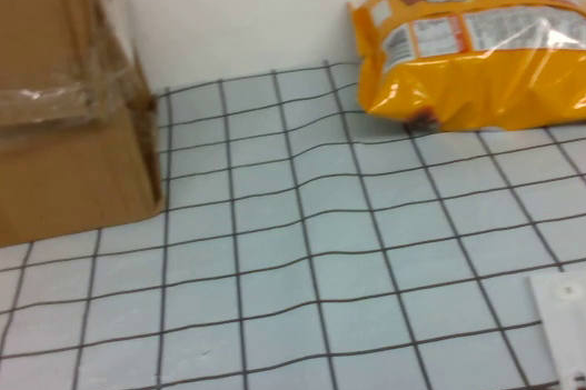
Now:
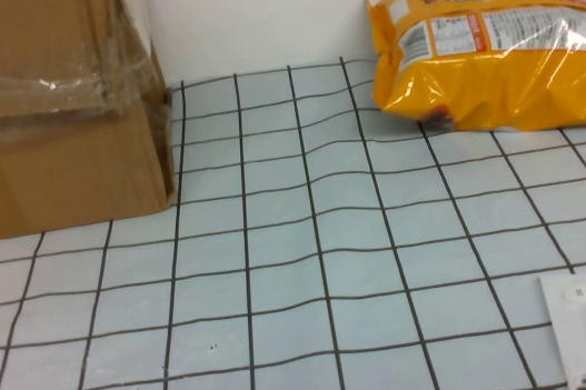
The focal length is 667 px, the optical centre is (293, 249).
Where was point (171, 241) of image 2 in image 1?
[160, 248]
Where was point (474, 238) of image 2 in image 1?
[463, 238]
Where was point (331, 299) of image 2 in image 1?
[322, 302]
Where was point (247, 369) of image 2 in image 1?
[240, 374]
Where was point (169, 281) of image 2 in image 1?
[159, 288]
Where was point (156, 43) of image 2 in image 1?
[139, 50]
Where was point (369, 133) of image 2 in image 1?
[356, 136]
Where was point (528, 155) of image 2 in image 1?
[514, 154]
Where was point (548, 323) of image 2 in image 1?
[539, 322]
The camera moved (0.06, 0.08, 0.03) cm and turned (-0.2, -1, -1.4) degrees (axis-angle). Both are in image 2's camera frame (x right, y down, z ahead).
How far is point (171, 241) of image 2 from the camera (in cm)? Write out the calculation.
Match in image 1: (160, 248)
Lens distortion: small
Corrected for the turn = (160, 248) rotated by (0.2, 1, 1.4) degrees = (172, 243)
Shift in y = 243 - 241 = 2 px, too small to triangulate
Depth by eye ≈ 41.5 cm
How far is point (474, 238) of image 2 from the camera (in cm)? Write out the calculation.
Match in image 1: (463, 238)
Lens distortion: small
Corrected for the turn = (463, 238) rotated by (0.2, 1, 1.4) degrees = (476, 240)
Shift in x = 476 - 474 = 2 px, too small to triangulate
Depth by eye ≈ 39.8 cm
